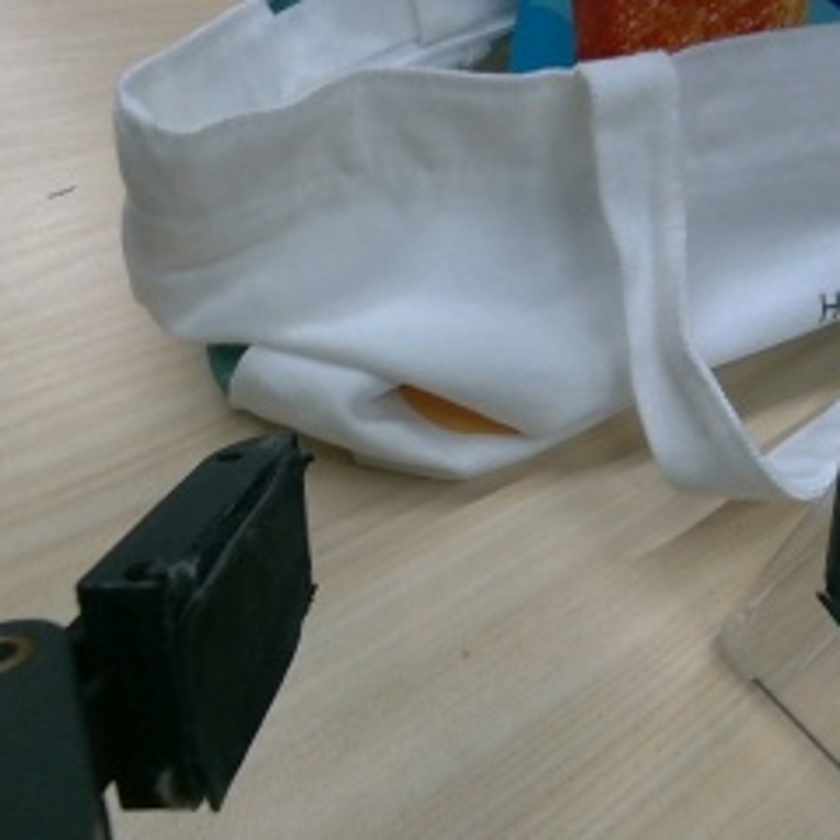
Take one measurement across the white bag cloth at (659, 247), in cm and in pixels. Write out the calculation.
Real span ~ 9.7 cm
Edges: (659, 54), (659, 463)
Span in pixels = 463 - 54 = 409 px
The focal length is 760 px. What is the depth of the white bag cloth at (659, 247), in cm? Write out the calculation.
Depth = focal length * real span / span in pixels = 760 * 9.7 / 409 = 18.0 cm
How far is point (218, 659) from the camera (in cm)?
7.1
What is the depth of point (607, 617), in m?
0.184
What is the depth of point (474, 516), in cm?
19.7
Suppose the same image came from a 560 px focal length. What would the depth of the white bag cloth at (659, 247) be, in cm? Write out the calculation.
Depth = focal length * real span / span in pixels = 560 * 9.7 / 409 = 13.3 cm
